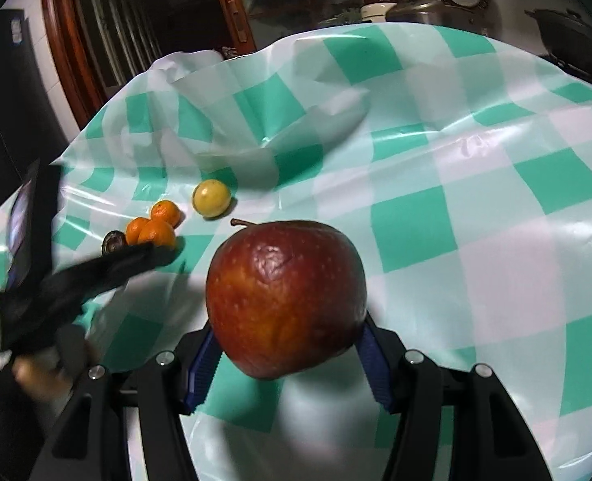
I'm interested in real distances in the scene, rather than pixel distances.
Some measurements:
The point at (228, 262) from the point at (394, 125), distance? Reply in plain English.
approx 22 centimeters

distance camera the point at (183, 364)
Reply in plain English.
The point at (183, 364) sits about 7 centimeters away.

Does the point at (403, 56) fall at a range of less than 30 centimeters from the camera?
yes

what is distance between the point at (443, 270) and the point at (379, 197)
Reply in plain English.
Close to 7 centimeters.

What's the camera's distance to the point at (160, 441)? Reply in plain English.
It's roughly 4 centimeters from the lens.

What's the camera's distance to the point at (228, 262)? Reply in plain English.
Approximately 9 centimeters.

